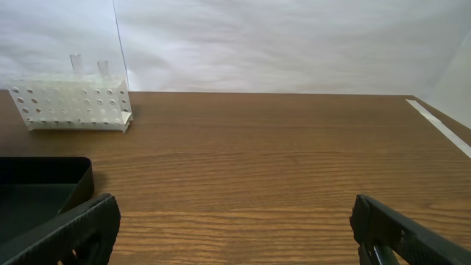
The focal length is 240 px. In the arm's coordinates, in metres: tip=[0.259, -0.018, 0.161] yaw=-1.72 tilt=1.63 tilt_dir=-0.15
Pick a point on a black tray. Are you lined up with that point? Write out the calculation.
Black tray: pixel (46, 183)
Going straight down, the gripper lands: below the image
Offset right in the image ~ -0.260 m
Offset up in the image ~ 0.156 m
Image right, in the arm's axes = (cos(yaw), sin(yaw)) = (cos(-1.72), sin(-1.72)) = (-0.149, -0.989)
Image up, in the arm's axes = (-sin(yaw), cos(yaw)) = (0.989, -0.149)
Move = offset right * image right + offset up * image up = -0.260 * (-0.149, -0.989) + 0.156 * (0.989, -0.149) = (0.193, 0.234) m
New position = tip + move = (0.259, -0.018) + (0.193, 0.234) = (0.452, 0.216) m
Length of the move = sqrt(0.193**2 + 0.234**2) = 0.303 m
Lined up (within 0.02 m)? 0.303 >= 0.02, so no
